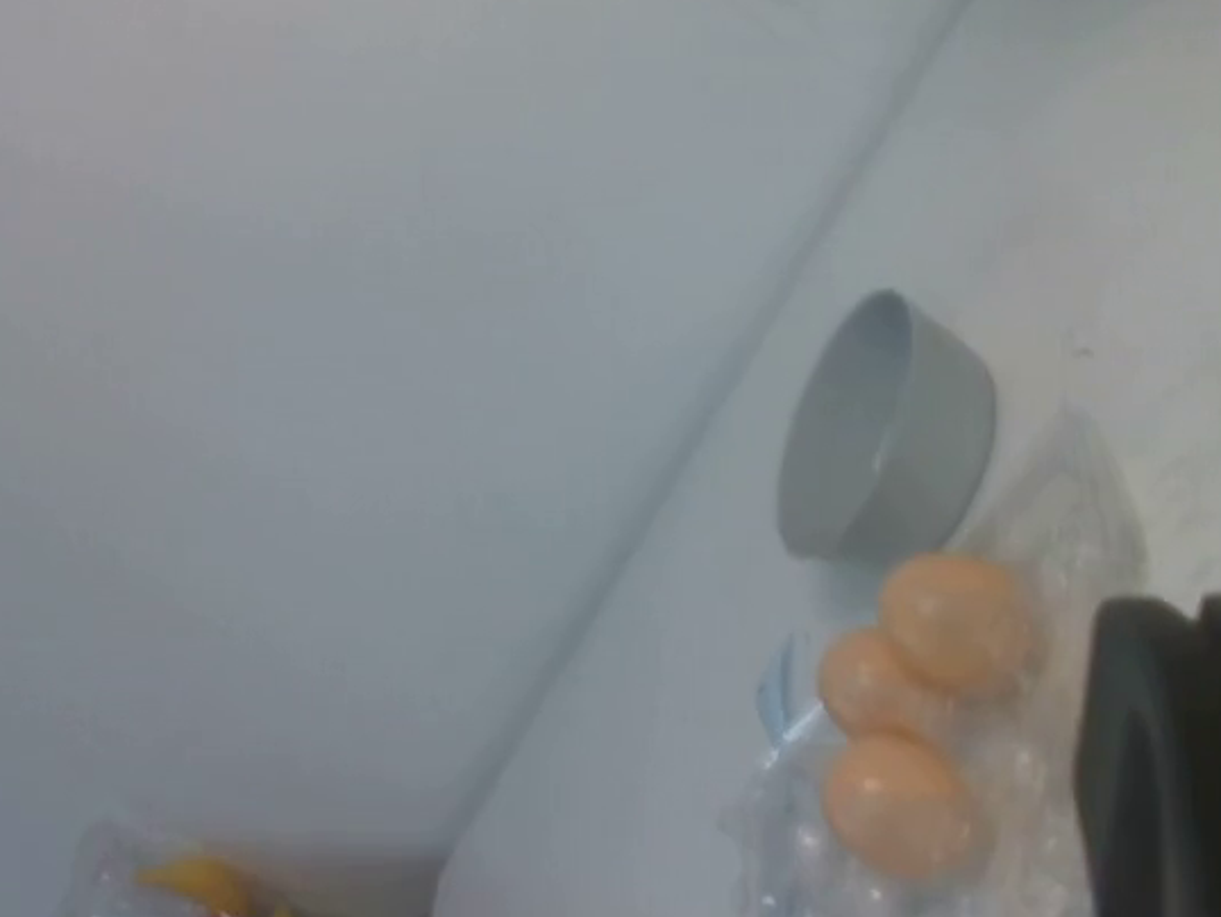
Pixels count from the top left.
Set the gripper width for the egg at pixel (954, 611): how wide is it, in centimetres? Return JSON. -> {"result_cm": 5.2}
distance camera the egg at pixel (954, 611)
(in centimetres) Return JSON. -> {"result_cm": 46.4}
